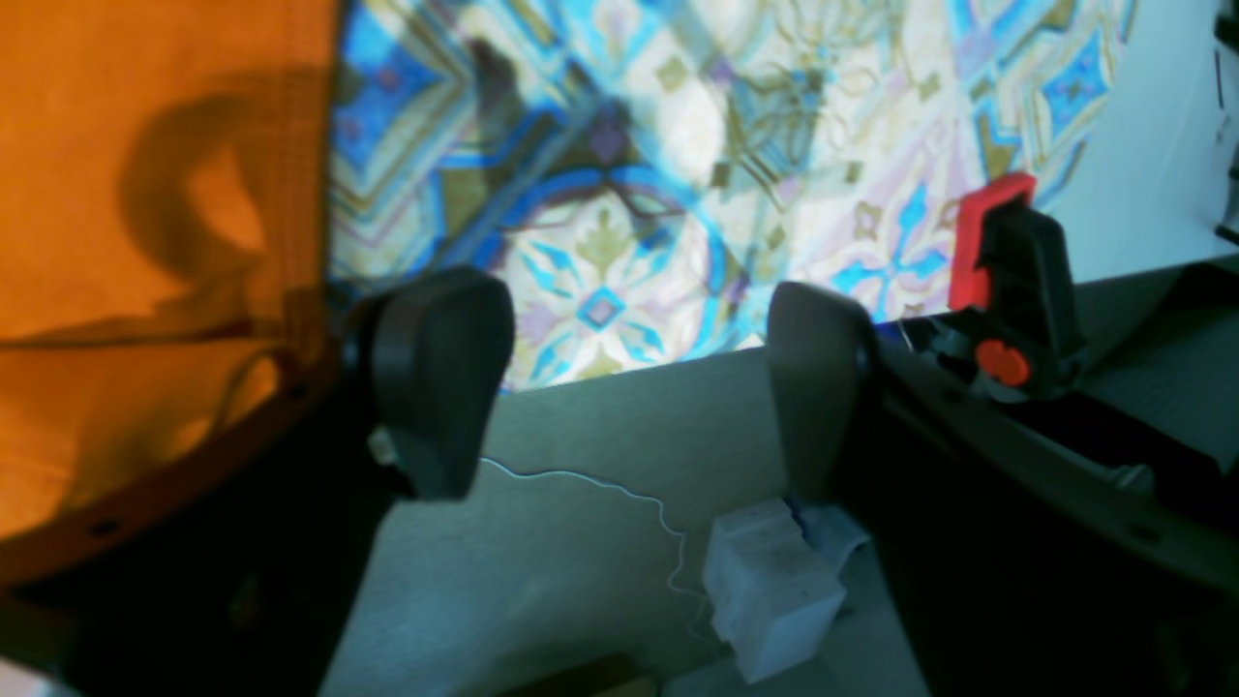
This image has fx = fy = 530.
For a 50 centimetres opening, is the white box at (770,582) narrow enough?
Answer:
Yes
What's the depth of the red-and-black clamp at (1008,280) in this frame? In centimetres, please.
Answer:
21.0 centimetres
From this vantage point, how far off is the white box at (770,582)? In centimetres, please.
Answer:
157.7 centimetres
